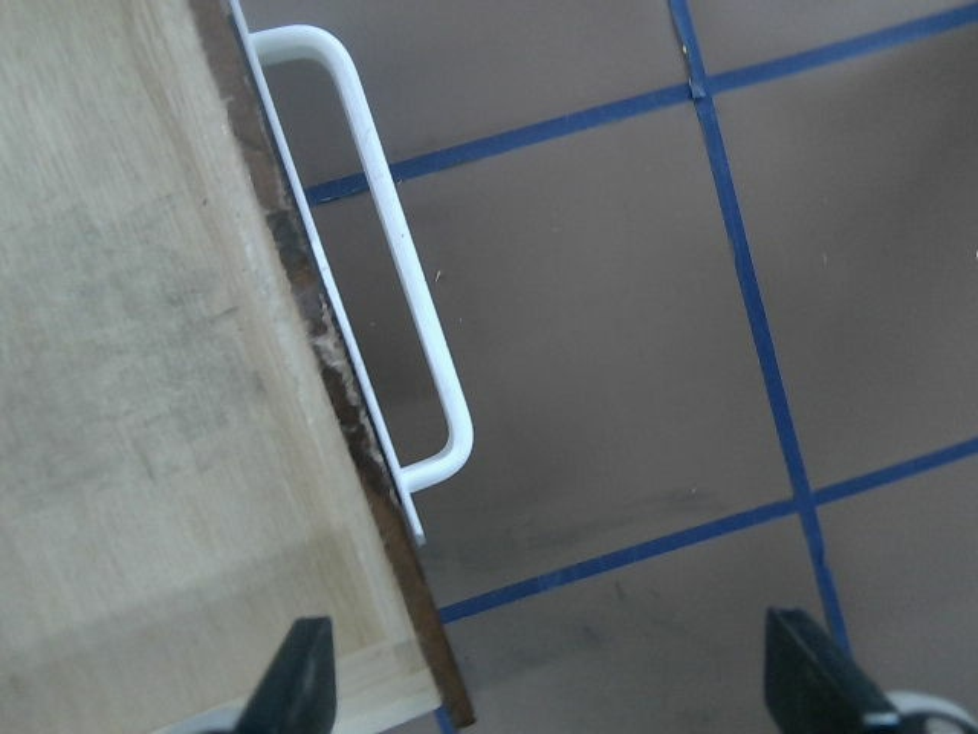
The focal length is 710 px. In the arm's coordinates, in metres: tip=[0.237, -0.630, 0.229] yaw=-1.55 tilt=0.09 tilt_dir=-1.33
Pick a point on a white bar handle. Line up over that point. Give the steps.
White bar handle: pixel (291, 42)
Going straight down, the gripper lands at: (480, 441)
Gap right in the image ≈ -0.071 m
Gap up in the image ≈ 0.165 m
Image right, in the arm's axes = (cos(yaw), sin(yaw)) = (cos(-1.55), sin(-1.55)) = (0.021, -1.000)
Image up, in the arm's axes = (-sin(yaw), cos(yaw)) = (1.000, 0.021)
Move = gap right × image right + gap up × image up = -0.071 × (0.021, -1.000) + 0.165 × (1.000, 0.021) = (0.164, 0.074) m
New position = tip + move = (0.237, -0.630) + (0.164, 0.074) = (0.401, -0.556) m
Length of the move = √(0.164² + 0.074²) = 0.180 m
Lined up before moving (within 0.02 m)? 0.180 ≥ 0.02, so no
